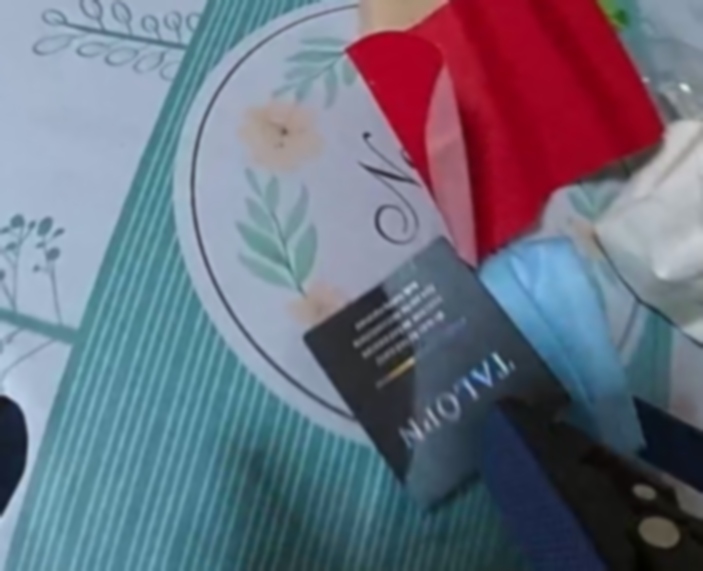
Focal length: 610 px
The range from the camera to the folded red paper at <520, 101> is 23.3 centimetres.
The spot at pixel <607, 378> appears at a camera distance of 18.8 centimetres.
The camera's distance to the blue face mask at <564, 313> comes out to 20.1 centimetres.
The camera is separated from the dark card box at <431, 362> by 19.4 centimetres.
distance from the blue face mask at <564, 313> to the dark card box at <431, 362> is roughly 5.0 centimetres
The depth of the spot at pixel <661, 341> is 23.6 centimetres.
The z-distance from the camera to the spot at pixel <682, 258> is 20.7 centimetres.
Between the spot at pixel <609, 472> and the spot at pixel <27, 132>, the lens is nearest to the spot at pixel <609, 472>.
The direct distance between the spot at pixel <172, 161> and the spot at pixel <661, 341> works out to 21.2 centimetres.
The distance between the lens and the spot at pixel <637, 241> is 21.7 centimetres.
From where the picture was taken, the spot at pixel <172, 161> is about 21.4 centimetres away.
